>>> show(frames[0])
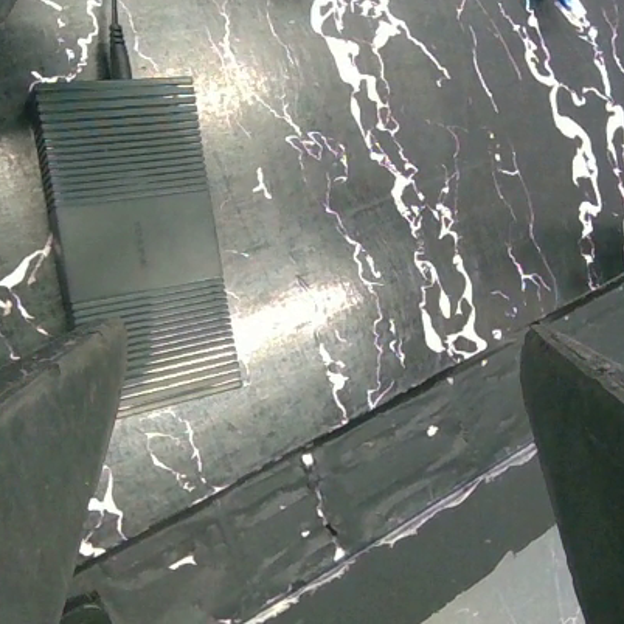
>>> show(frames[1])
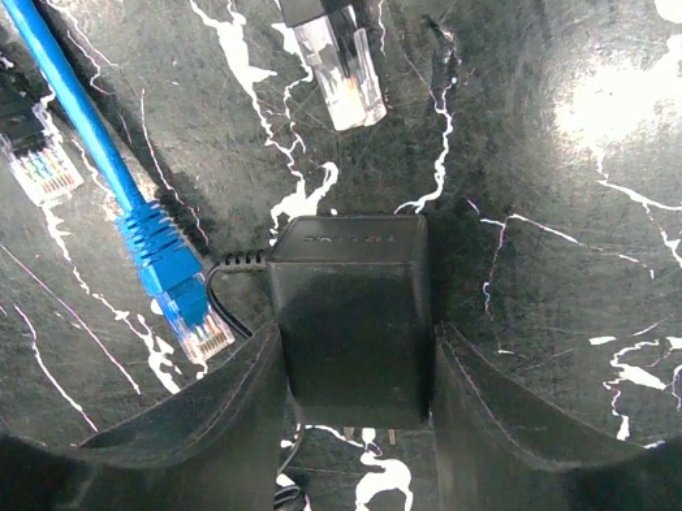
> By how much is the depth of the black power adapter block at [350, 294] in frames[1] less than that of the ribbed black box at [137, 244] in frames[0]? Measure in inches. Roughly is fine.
6
